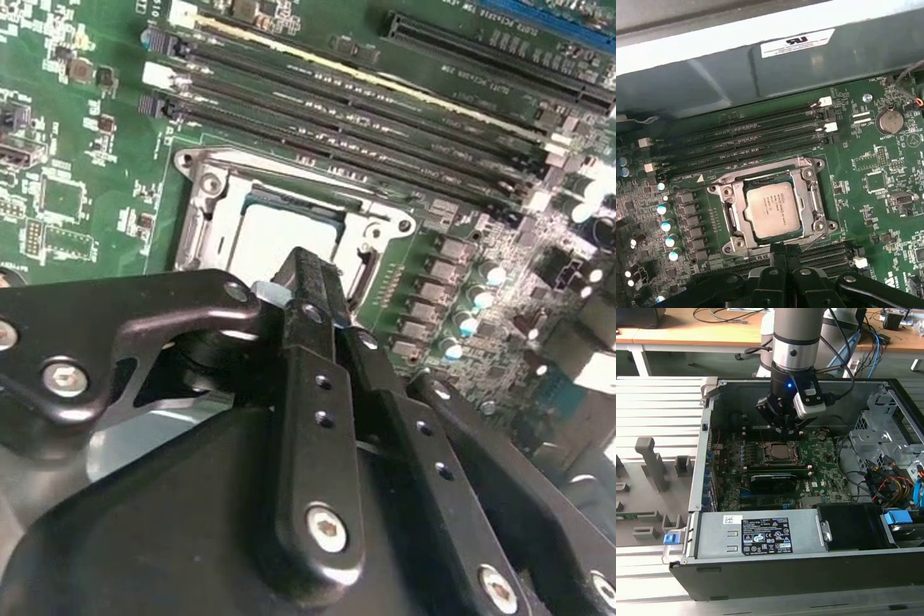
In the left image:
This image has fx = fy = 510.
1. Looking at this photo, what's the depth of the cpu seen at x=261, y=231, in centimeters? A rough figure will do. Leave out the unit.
21
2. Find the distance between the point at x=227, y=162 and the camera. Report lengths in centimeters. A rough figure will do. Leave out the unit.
20
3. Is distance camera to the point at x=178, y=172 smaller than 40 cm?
Yep.
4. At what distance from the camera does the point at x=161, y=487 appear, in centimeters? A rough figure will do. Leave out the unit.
7
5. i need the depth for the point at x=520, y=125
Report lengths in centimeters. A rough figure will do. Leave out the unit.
20
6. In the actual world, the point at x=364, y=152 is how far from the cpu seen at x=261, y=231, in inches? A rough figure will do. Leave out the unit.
2
